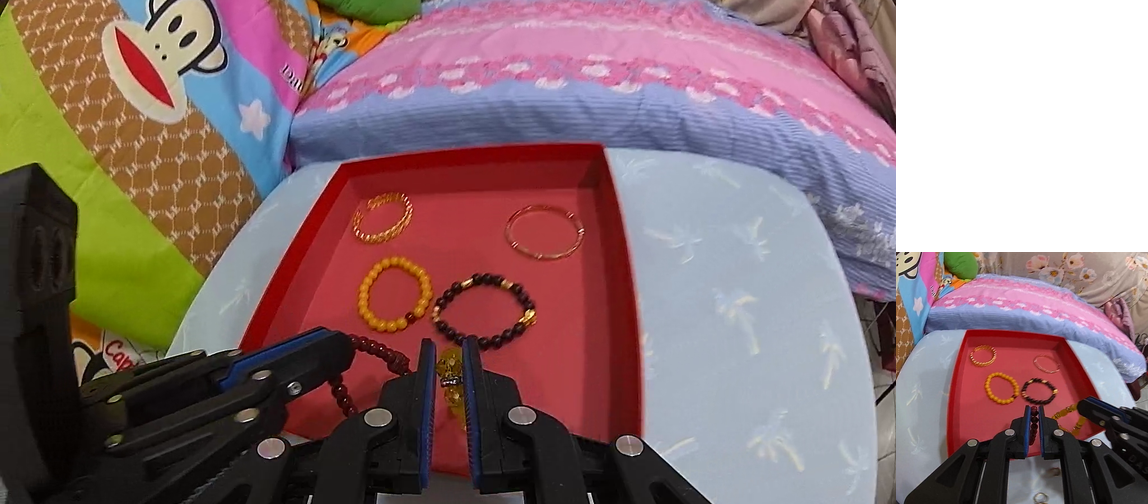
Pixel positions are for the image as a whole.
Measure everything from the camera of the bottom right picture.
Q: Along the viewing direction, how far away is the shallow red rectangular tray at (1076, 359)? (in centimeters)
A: 24.9 centimeters.
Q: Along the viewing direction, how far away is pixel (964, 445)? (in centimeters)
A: 6.5 centimeters.
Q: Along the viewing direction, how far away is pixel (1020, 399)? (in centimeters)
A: 21.3 centimeters.
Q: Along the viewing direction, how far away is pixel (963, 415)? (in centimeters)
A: 17.3 centimeters.
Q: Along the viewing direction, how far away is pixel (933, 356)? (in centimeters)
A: 22.9 centimeters.
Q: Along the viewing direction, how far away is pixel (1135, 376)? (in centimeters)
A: 50.1 centimeters.
